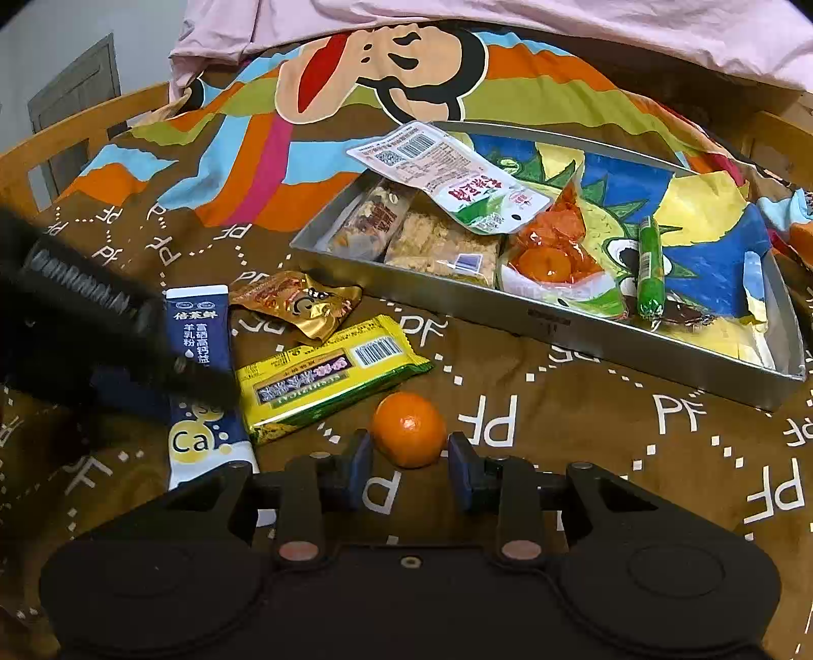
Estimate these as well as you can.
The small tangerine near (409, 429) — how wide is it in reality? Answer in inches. 1.3 inches.
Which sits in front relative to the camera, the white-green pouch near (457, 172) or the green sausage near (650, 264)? The green sausage.
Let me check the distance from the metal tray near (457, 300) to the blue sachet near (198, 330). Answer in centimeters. 15.3 centimeters.
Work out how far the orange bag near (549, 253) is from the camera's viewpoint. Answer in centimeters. 22.6 centimeters.
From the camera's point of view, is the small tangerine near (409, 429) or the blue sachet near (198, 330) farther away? The blue sachet.
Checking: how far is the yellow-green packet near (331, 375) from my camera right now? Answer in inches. 7.5 inches.
